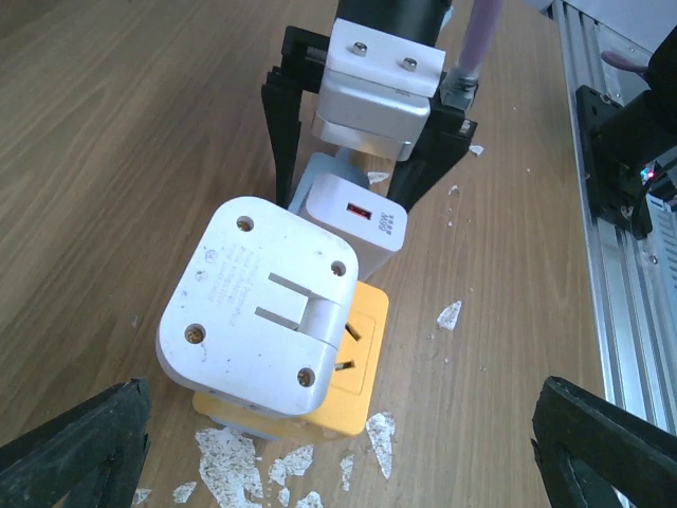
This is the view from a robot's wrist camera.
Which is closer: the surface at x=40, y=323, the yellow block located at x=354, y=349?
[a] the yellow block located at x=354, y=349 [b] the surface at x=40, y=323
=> [a] the yellow block located at x=354, y=349
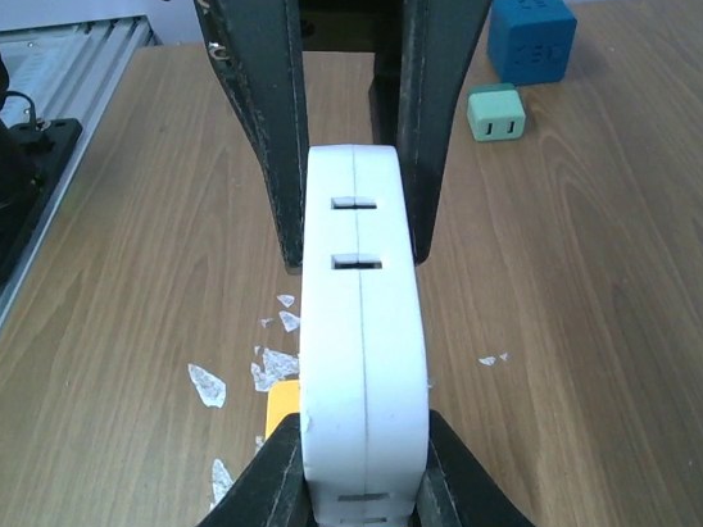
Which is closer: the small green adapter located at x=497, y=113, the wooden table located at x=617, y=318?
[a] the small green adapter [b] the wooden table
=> [b] the wooden table
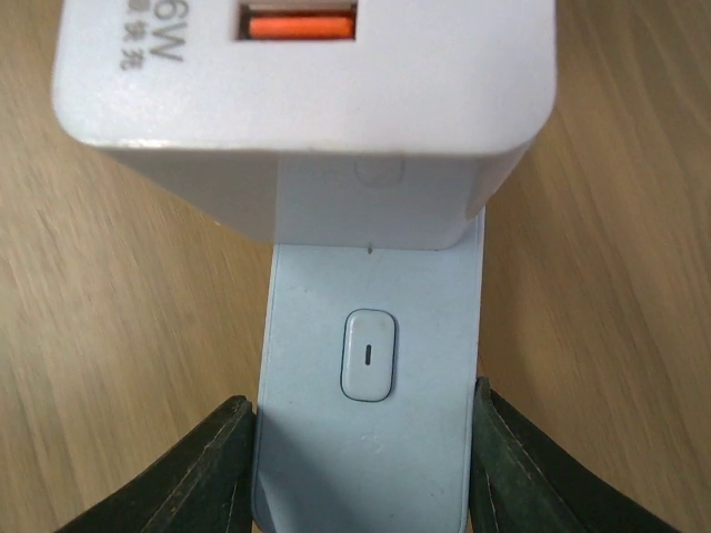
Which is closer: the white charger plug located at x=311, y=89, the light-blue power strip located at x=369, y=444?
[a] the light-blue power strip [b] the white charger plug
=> [b] the white charger plug
